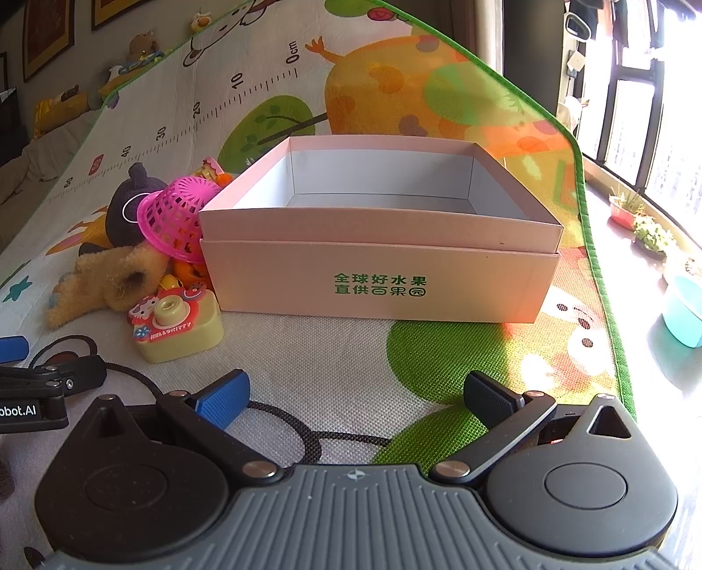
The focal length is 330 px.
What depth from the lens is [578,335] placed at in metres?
0.18

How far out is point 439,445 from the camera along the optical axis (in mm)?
129

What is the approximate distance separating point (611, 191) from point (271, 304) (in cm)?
295.6

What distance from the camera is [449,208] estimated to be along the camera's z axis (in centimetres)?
30.9

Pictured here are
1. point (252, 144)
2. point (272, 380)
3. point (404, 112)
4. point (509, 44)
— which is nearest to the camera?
point (272, 380)

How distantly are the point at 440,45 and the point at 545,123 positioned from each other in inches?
7.37

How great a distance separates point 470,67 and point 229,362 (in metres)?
0.47

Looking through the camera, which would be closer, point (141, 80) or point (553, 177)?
point (553, 177)

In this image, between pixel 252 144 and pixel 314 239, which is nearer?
pixel 314 239

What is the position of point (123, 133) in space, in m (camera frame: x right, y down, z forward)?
(-0.519, -0.363, 0.527)

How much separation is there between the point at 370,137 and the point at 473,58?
24.6cm

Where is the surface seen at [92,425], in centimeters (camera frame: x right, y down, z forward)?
(-7.0, 3.4, 6.0)

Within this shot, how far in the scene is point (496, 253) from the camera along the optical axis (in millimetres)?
156

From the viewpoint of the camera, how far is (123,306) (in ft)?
0.59

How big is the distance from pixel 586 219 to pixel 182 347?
0.39 m

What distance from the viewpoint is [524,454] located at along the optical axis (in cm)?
5.7

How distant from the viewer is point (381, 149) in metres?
0.31

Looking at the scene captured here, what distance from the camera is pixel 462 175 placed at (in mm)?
314

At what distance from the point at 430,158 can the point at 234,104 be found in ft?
1.13

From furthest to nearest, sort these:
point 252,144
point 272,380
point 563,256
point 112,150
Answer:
point 112,150, point 252,144, point 563,256, point 272,380

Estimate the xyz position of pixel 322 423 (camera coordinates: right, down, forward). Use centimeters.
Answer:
(-1.5, 5.8, 13.9)

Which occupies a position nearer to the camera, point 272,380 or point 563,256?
point 272,380

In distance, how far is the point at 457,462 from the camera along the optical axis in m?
0.06
